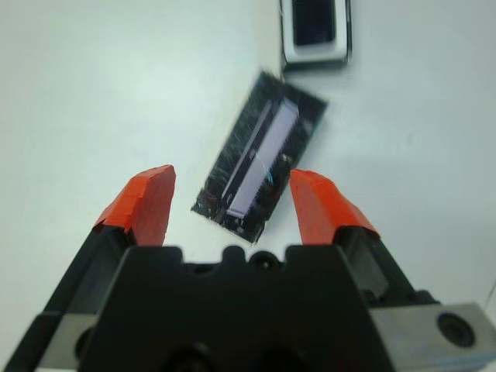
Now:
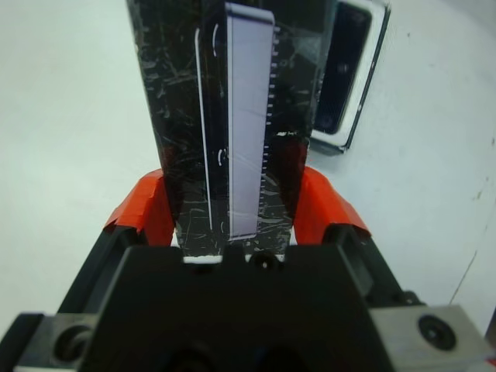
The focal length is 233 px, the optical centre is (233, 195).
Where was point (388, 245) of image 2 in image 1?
[438, 145]
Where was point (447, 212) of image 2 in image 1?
[490, 93]
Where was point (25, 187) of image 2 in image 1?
[108, 199]
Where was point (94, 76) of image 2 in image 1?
[130, 100]
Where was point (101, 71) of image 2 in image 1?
[134, 94]
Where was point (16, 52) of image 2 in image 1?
[73, 105]
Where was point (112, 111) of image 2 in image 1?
[151, 120]
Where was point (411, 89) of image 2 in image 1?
out of view
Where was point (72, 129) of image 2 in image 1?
[127, 144]
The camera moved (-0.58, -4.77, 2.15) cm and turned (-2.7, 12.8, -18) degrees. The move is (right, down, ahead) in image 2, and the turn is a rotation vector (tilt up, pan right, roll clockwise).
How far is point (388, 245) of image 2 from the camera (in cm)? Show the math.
Same point in image 1: (438, 145)
Lens distortion: small
Corrected for the turn = (438, 145) rotated by (2.7, -12.8, 18) degrees = (367, 191)
Parallax in y = 191 - 245 = -54 px
Pixels from centre = 191 - 195 = -4 px
Depth = (focal length × move down - pixels from centre × move ahead) / parallax = (233 × (-4.77) - (-4) × 2.15) / (-54) = (-1111.41 - (-8.6)) / (-54) = -1102.81 / (-54) = 20.4 cm
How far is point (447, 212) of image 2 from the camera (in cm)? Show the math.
Same point in image 1: (490, 93)
Lens distortion: too large to triangulate
Depth ≈ 21.2 cm
